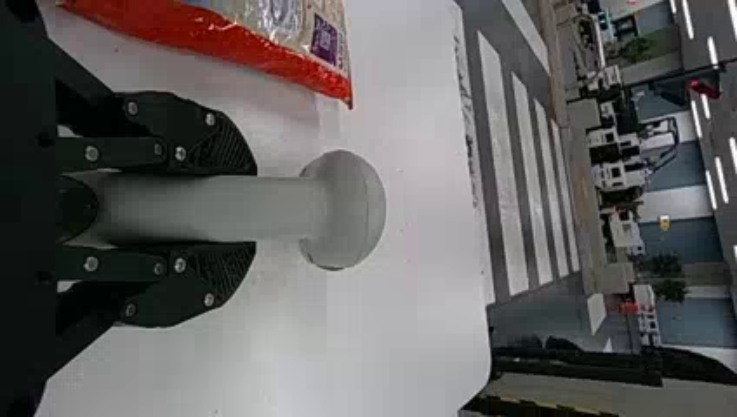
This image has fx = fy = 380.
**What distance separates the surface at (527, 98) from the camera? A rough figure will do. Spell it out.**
Four hundred forty-one centimetres.

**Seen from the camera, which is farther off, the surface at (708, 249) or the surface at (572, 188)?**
The surface at (708, 249).

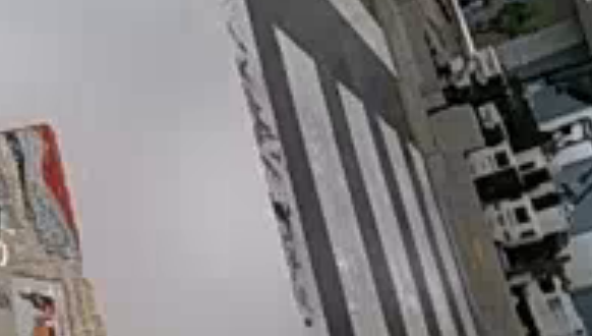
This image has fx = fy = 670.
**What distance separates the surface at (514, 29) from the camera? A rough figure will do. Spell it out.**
One thousand four hundred sixty-six centimetres.

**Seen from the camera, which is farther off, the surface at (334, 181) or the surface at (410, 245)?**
The surface at (410, 245).

